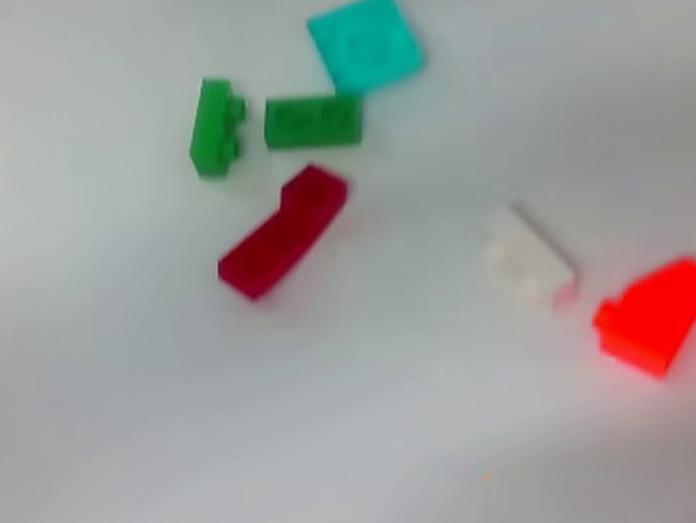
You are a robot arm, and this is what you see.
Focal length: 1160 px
<question>As seen in the photo, which lies farther from the camera: the spot at pixel (x=108, y=479) or the spot at pixel (x=253, y=55)? Answer in a sentence.</question>
<answer>Of the spot at pixel (x=108, y=479) and the spot at pixel (x=253, y=55), the one sitting further away is the spot at pixel (x=253, y=55).</answer>
<question>please estimate depth for the spot at pixel (x=509, y=340)
Give it in centimetres. A rough figure will do. Answer in a sentence.</question>
<answer>The spot at pixel (x=509, y=340) has a depth from the camera of 35 centimetres.</answer>
<question>Kindly provide the distance between the spot at pixel (x=108, y=479) and the spot at pixel (x=509, y=340). Give it in centimetres. A rough figure will do. Answer in a sentence.</question>
<answer>The segment joining the spot at pixel (x=108, y=479) and the spot at pixel (x=509, y=340) has a length of 13 centimetres.</answer>
<question>the camera and the spot at pixel (x=29, y=269) less than 90 centimetres apart? (Y/N)</question>
<answer>Y.</answer>
